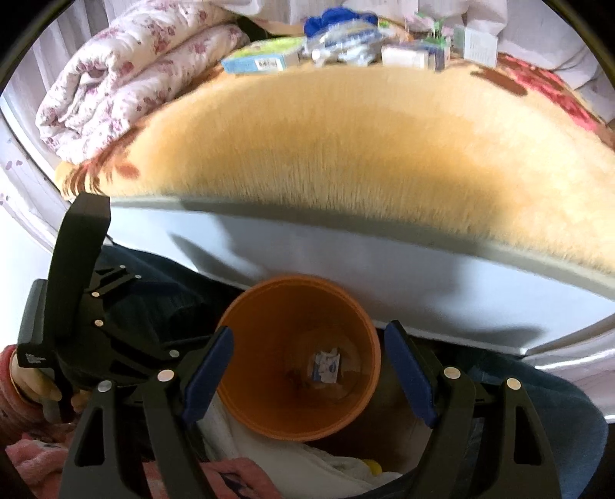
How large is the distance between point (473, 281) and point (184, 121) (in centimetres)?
31.8

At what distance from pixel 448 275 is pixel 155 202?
0.34m

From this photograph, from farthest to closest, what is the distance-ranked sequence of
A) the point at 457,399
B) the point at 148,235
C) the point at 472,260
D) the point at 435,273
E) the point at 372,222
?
the point at 148,235
the point at 435,273
the point at 472,260
the point at 372,222
the point at 457,399

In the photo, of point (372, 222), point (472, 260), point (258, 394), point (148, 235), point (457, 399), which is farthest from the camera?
point (148, 235)

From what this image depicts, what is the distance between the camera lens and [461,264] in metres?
0.18

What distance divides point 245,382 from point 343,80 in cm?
42.1

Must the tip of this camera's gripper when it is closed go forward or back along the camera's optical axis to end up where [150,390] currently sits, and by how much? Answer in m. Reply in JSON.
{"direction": "back", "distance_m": 0.071}

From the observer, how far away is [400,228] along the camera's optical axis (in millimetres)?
136

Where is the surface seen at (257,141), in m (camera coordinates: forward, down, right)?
(0.132, -0.079, -0.033)

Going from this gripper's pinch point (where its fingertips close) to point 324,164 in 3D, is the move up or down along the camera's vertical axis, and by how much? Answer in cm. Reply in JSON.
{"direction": "up", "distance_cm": 9.3}

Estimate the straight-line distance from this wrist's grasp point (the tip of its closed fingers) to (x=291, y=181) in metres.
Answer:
0.09

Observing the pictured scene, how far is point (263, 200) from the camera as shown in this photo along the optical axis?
158 mm

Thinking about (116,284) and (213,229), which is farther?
(213,229)

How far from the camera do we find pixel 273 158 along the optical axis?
13.1 centimetres

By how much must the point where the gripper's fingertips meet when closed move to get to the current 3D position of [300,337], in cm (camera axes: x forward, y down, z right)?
(38.0, 12.2, -2.0)

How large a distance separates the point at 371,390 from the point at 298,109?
0.29 metres

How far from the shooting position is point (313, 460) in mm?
240

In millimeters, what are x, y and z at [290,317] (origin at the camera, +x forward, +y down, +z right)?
(455, 100, -36)

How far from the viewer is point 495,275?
17.1cm

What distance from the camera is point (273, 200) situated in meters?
0.15

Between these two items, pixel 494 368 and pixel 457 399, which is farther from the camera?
pixel 494 368

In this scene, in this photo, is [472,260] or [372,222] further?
[472,260]

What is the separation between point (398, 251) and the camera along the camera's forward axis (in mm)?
208

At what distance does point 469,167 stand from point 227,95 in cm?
20.9

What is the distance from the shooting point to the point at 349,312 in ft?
1.12

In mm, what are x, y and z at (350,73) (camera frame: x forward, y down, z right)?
(137, -152, 33)

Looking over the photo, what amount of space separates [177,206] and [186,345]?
0.16 m
